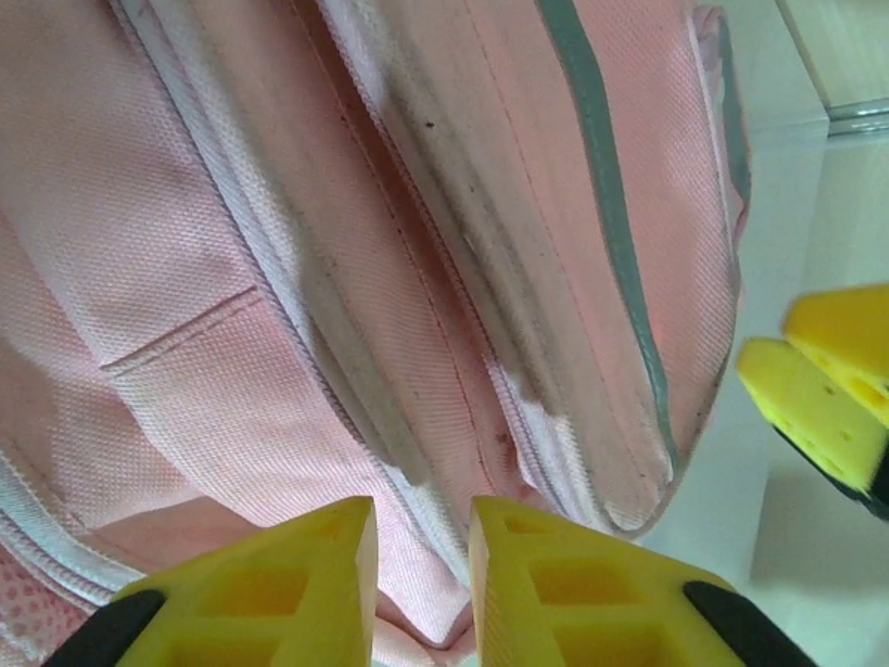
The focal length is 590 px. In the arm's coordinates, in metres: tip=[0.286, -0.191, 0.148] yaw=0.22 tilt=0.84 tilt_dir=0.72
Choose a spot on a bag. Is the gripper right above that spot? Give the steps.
Bag: pixel (311, 228)
Going straight down, the gripper lands at: (130, 395)
Error right in the image ≈ -0.011 m (measured parallel to the ground, though from here the point appears right of the landing spot)
Error up in the image ≈ 0.048 m
Image right, in the arm's axes = (cos(yaw), sin(yaw)) = (cos(0.22), sin(0.22)) = (0.976, 0.218)
Image up, in the arm's axes = (-sin(yaw), cos(yaw)) = (-0.218, 0.976)
Move = error right × image right + error up × image up = -0.011 × (0.976, 0.218) + 0.048 × (-0.218, 0.976) = (-0.021, 0.044) m
New position = tip + move = (0.286, -0.191) + (-0.021, 0.044) = (0.265, -0.147) m
Length of the move = √((-0.021)² + 0.044²) = 0.049 m
Lined up (within 0.02 m)? 0.049 ≥ 0.02, so no
